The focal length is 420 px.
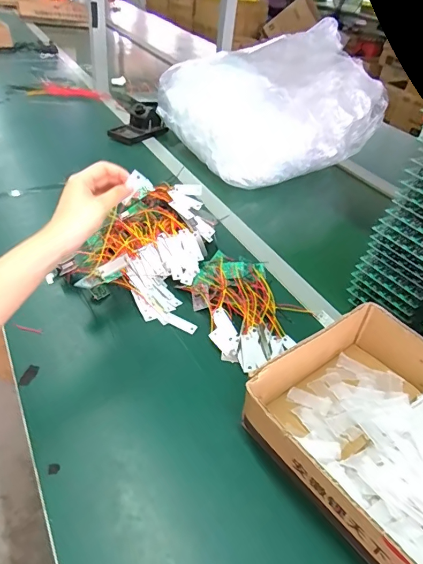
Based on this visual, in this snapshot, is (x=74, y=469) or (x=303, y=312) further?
(x=303, y=312)

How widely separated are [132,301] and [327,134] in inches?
23.26

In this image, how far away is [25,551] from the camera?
99.8 centimetres

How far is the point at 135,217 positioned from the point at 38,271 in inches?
10.50

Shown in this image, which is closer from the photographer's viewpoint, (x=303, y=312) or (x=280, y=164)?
(x=303, y=312)

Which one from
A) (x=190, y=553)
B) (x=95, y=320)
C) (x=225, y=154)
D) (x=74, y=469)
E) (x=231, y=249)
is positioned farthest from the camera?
(x=225, y=154)

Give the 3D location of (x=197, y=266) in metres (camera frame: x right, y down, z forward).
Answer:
(-0.021, -0.024, 0.636)

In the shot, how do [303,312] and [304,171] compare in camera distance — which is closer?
[303,312]

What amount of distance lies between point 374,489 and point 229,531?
13.9cm

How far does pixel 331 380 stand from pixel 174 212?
0.360m

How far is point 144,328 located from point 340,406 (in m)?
0.272

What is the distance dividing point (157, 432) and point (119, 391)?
8.1 cm

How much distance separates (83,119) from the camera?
3.841 feet

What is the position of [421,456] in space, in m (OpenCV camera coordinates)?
(0.207, 0.173, 0.413)

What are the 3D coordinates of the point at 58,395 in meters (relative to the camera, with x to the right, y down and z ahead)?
(-0.178, 0.132, 0.487)

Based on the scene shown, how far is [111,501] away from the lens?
1.270 feet

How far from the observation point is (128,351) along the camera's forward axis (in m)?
0.557

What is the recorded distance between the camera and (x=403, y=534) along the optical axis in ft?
1.208

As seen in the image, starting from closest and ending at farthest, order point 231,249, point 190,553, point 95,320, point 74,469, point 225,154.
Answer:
point 190,553 → point 74,469 → point 95,320 → point 231,249 → point 225,154

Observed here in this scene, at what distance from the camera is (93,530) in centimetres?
36.4

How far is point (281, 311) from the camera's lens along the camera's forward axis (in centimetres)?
59.9

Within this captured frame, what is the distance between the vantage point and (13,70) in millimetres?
1439

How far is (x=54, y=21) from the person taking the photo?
212.6 centimetres
